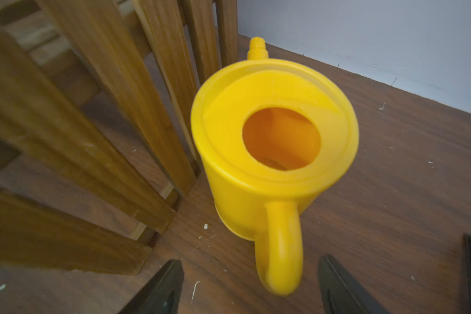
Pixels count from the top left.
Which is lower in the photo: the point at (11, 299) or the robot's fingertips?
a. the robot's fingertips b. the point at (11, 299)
b. the point at (11, 299)
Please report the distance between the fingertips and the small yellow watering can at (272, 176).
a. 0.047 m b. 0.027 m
a. 0.047 m
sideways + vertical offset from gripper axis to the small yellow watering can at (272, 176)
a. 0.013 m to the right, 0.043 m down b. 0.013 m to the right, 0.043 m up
b. 0.013 m to the right, 0.043 m up
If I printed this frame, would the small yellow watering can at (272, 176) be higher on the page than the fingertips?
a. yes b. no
a. yes
